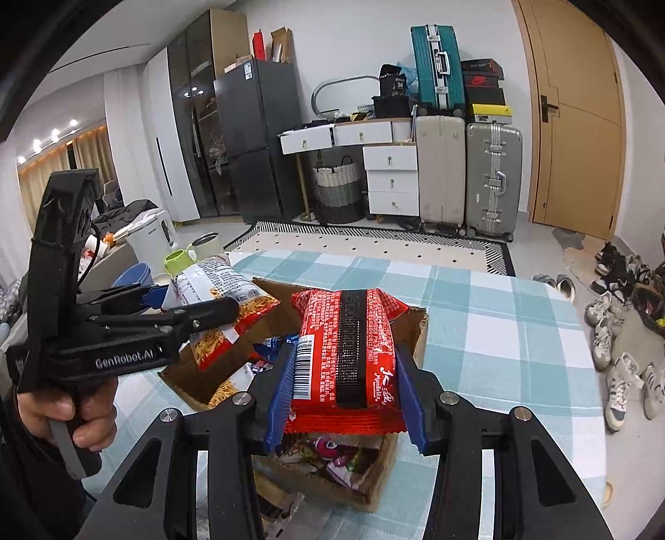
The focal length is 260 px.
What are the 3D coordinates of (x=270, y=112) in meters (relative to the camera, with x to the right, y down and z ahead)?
(-0.756, -1.787, 2.077)

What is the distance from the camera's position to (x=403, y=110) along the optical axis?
1638 mm

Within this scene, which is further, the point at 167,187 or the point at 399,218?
the point at 167,187

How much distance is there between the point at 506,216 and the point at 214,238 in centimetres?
200.2

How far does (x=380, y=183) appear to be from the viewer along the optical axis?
2.02m

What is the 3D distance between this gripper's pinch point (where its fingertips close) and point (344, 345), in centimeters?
1.5

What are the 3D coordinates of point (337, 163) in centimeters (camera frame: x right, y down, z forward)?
(-7.2, -126.5, 238.2)

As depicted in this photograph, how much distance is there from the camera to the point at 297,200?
279.1cm

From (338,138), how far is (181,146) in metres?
2.57

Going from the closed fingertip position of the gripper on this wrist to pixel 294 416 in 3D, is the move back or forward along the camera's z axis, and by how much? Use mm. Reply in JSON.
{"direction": "back", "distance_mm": 20}

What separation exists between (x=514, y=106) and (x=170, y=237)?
316.3 cm

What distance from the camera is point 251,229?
2.74m

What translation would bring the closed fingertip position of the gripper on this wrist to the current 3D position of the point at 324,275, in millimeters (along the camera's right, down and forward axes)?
(-45, -63, 439)

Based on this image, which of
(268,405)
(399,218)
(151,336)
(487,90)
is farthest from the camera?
(399,218)

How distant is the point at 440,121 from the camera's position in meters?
1.49

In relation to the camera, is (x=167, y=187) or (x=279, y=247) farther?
(x=167, y=187)

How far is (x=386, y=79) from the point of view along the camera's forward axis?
1.50m

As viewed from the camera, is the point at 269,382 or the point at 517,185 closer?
the point at 269,382

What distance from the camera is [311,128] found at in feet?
6.31

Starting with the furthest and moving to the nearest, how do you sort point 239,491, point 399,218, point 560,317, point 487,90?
point 399,218
point 487,90
point 560,317
point 239,491

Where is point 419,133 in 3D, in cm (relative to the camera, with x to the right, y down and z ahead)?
(56.7, -115.7, 160.1)

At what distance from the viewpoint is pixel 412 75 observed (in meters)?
1.47

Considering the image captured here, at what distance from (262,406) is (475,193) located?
208.6 centimetres

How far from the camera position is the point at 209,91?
217.0cm

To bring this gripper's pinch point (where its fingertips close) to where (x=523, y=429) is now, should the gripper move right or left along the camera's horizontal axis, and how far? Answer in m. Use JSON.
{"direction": "right", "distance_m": 0.054}

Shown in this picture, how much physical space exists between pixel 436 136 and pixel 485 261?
38.74 inches

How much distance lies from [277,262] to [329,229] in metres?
1.74
